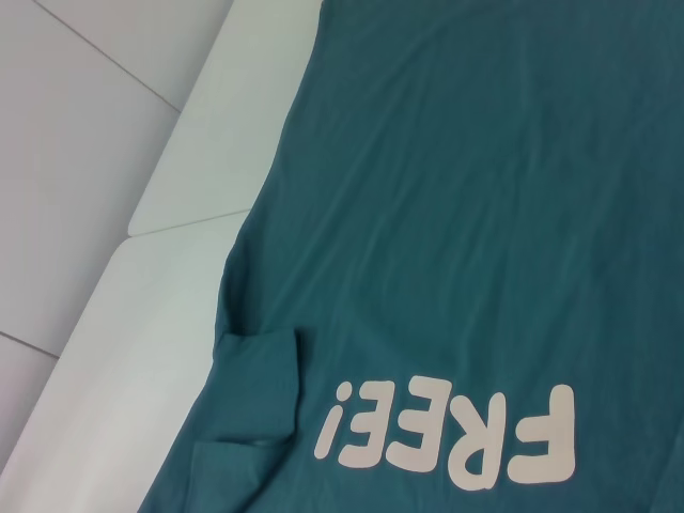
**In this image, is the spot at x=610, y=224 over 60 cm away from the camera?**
No

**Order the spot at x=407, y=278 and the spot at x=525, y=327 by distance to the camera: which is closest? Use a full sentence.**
Comparing the spot at x=407, y=278 and the spot at x=525, y=327, the smaller distance from the camera belongs to the spot at x=525, y=327.

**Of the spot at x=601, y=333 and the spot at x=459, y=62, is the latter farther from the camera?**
Yes

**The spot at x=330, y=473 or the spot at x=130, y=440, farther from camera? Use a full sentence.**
Comparing how far the spot at x=330, y=473 and the spot at x=130, y=440 are from the camera, the farther is the spot at x=130, y=440.

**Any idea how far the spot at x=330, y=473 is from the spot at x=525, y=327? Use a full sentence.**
In the real scene, the spot at x=330, y=473 and the spot at x=525, y=327 are separated by 15.0 cm, point to point.

